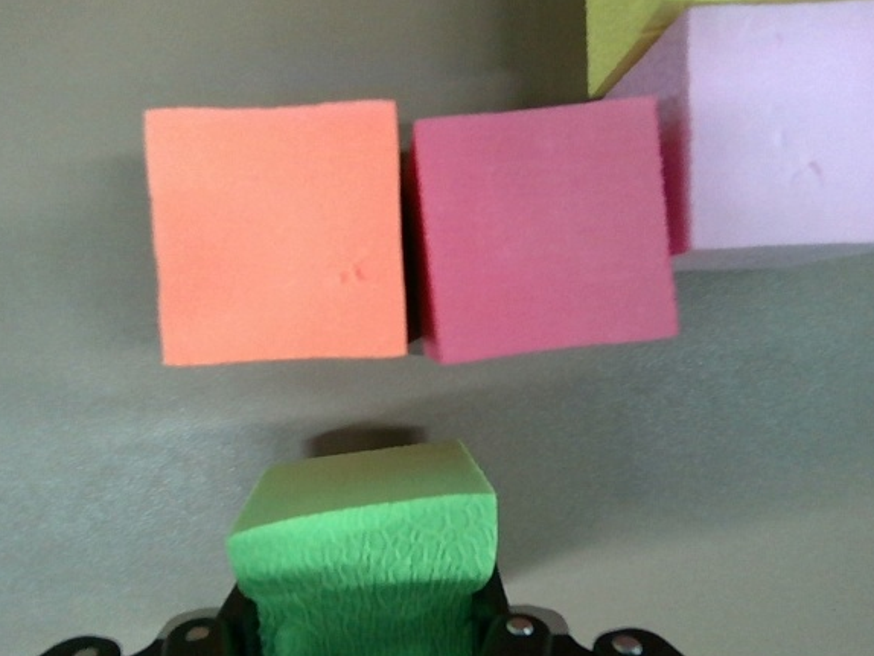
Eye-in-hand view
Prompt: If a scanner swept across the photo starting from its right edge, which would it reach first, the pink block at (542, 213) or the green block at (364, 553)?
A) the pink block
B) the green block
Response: A)

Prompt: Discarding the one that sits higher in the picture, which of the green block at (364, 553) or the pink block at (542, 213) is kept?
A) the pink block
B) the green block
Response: B)

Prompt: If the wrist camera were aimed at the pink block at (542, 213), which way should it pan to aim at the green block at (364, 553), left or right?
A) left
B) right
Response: A)

